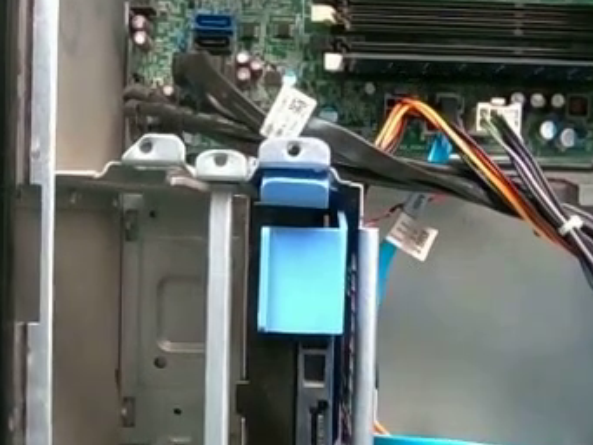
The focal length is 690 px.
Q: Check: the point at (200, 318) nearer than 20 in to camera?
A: yes
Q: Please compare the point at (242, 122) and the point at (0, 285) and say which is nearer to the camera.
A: the point at (0, 285)
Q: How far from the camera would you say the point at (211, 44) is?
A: 11.9 in
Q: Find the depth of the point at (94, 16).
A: 10.3 in
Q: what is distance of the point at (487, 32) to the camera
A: 11.8 in
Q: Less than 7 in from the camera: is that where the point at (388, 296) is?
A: no
